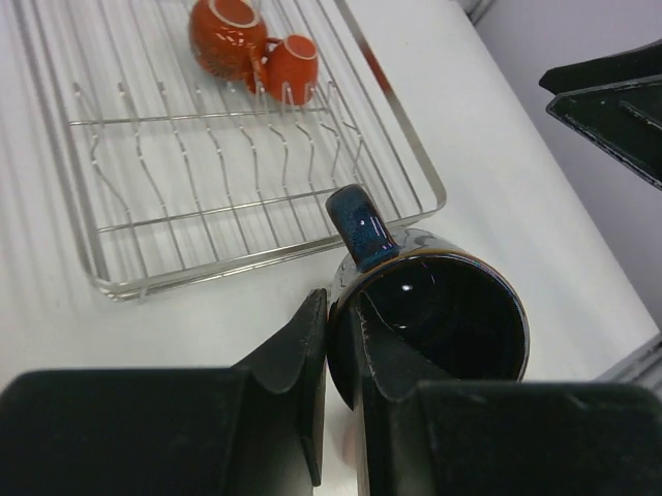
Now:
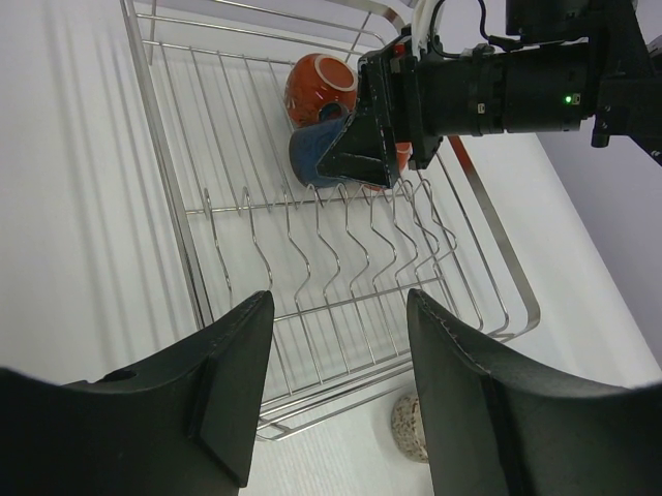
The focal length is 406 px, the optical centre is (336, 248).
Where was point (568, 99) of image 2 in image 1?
moved
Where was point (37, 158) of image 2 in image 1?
out of view
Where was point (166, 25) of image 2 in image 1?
out of view
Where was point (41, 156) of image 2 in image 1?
out of view
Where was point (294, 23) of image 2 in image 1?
out of view
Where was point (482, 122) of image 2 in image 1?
moved
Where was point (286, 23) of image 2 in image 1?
out of view
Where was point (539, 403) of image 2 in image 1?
on the gripper
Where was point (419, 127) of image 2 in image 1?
moved
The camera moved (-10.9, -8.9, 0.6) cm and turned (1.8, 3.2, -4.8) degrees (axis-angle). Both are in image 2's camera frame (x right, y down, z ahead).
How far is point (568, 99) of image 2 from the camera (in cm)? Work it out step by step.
In image 1: it moved, so can't triangulate
Estimated depth ~ 25.3 cm
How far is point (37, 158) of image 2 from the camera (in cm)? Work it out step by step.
In image 1: out of view, so can't triangulate
Estimated depth ~ 32.6 cm
